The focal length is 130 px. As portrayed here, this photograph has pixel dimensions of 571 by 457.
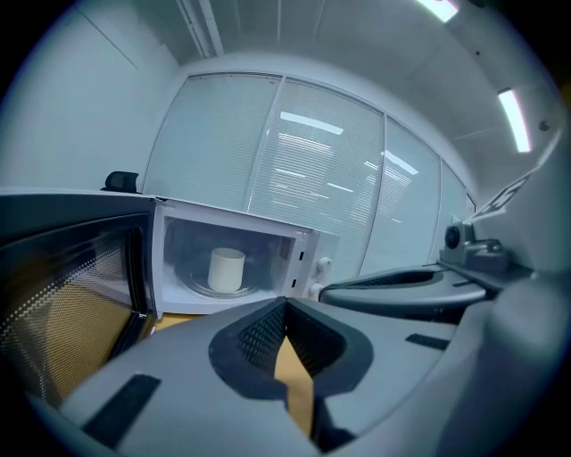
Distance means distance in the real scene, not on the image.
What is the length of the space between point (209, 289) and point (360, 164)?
1.369m

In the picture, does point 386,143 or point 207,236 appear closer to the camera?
point 207,236

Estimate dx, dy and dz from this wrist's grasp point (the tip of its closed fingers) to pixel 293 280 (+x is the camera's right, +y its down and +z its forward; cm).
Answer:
(1.5, 9.1, 25.2)

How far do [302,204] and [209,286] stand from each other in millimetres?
885

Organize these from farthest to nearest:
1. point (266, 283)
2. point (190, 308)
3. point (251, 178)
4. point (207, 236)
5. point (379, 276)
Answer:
1. point (251, 178)
2. point (207, 236)
3. point (266, 283)
4. point (190, 308)
5. point (379, 276)

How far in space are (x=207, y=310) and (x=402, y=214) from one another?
5.528 ft

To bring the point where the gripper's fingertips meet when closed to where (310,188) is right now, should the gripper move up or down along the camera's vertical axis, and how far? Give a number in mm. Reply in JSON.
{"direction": "up", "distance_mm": 378}

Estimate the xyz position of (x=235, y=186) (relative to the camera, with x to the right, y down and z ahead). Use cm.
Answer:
(-40.7, -34.6, 101.7)

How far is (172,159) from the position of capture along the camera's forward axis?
3.124 feet

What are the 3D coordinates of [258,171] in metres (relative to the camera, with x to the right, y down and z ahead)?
(-0.217, -0.453, 1.006)

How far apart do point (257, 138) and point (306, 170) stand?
487 millimetres

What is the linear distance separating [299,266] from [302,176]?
0.860 meters

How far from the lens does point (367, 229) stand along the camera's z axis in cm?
111.6

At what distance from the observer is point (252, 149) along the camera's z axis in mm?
991

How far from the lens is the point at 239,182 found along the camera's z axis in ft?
3.332

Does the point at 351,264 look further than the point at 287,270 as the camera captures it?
Yes

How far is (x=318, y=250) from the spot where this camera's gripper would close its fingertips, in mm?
238

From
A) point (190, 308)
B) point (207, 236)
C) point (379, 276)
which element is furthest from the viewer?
point (207, 236)

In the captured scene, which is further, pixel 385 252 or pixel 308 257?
pixel 385 252

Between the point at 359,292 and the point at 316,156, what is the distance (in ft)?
3.809

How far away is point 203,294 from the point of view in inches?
10.99

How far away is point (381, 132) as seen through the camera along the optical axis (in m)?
1.042

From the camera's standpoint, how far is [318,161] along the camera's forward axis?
102.8 cm

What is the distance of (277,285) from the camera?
37.2 centimetres

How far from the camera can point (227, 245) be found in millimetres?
513

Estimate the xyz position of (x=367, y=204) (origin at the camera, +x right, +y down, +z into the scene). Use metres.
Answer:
(0.731, -0.218, 1.094)

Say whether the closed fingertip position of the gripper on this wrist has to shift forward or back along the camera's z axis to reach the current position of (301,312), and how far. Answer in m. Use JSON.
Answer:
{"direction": "back", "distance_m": 0.028}
